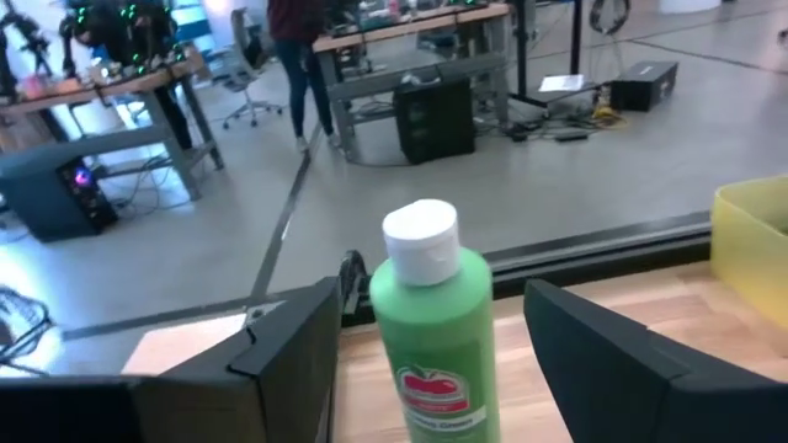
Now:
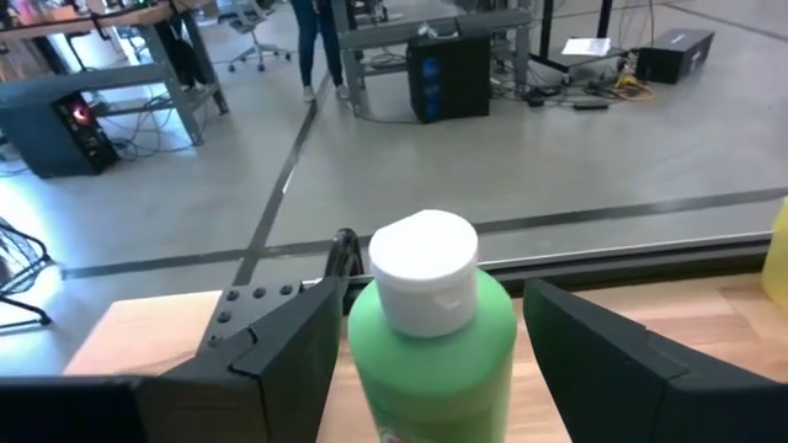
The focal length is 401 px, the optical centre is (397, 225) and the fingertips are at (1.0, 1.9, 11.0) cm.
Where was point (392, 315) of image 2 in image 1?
[400, 270]
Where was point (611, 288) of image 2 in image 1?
[590, 282]
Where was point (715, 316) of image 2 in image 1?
[676, 297]
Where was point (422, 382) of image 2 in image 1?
[424, 317]
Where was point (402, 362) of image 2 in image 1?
[408, 304]
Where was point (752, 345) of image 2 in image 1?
[708, 318]
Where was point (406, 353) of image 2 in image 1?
[411, 298]
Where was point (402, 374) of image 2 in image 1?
[409, 313]
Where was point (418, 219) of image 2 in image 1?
[415, 205]
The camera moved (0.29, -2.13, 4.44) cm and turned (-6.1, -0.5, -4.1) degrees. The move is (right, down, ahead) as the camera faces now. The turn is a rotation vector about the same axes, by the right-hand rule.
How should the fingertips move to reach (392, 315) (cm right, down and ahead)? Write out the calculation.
Same point in image 1: (400, 270)
Lens distortion: small
Without the rotation = (400, 270) rotated by (6.1, 0.5, 4.1) degrees = (402, 227)
Disparity in y = 227 − 315 = -88 px
Pixels from centre = 227 − 225 = 2 px
Depth = (focal length × move down − pixels from centre × move ahead) / disparity = (401 × (-2.13) − 2 × 4.44) / (-88) = (-854.13 − 8.88) / (-88) = -863.01 / (-88) = 9.8 cm
Right of the camera = (x − centre x) × depth / focal length = (392 − 397) × 9.8 / 401 = -0.1 cm
Down from the camera = (y − centre y) × depth / focal length = (315 − 225) × 9.8 / 401 = 2.2 cm
From the fingertips = (right, down, depth) − fingertips = (-0.1, 2.2, 9.8) − (1.0, 1.9, 11.0) = (-1.1, 0.3, -1.2) cm
If I closed now, would that point be between the fingertips? yes
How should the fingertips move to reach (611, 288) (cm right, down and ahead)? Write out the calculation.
Same point in image 1: (590, 282)
Lens distortion: small
Without the rotation = (590, 282) rotated by (6.1, 0.5, 4.1) degrees = (589, 253)
Disparity in y = 253 − 288 = -35 px
Pixels from centre = 253 − 225 = 28 px
Depth = (focal length × move down − pixels from centre × move ahead) / disparity = (401 × (-2.13) − 28 × 4.44) / (-35) = (-854.13 − 124.32) / (-35) = -978.45 / (-35) = 28.0 cm
Right of the camera = (x − centre x) × depth / focal length = (611 − 397) × 28.0 / 401 = 14.9 cm
Down from the camera = (y − centre y) × depth / focal length = (288 − 225) × 28.0 / 401 = 4.4 cm
From the fingertips = (right, down, depth) − fingertips = (14.9, 4.4, 28.0) − (1.0, 1.9, 11.0) = (13.9, 2.5, 17.0) cm
If I closed now, would that point be between the fingertips? no
